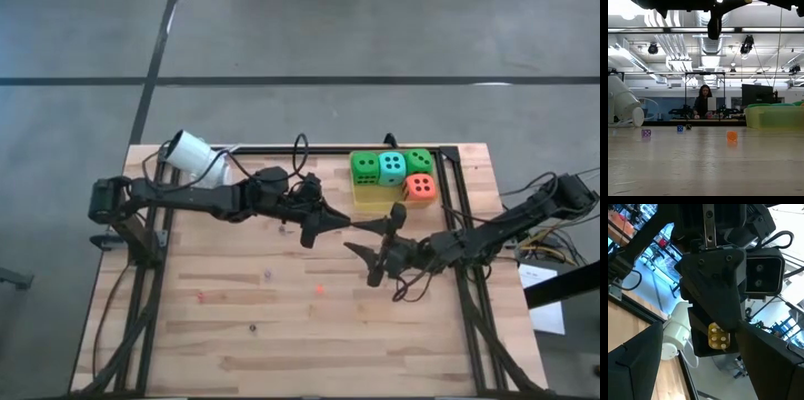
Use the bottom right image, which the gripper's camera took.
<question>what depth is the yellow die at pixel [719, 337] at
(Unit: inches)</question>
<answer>The estimated depth of the yellow die at pixel [719, 337] from the camera is 4.6 in.</answer>
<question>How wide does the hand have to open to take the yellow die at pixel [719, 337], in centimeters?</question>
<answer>The physical width of the yellow die at pixel [719, 337] comes out to 1.4 cm.</answer>
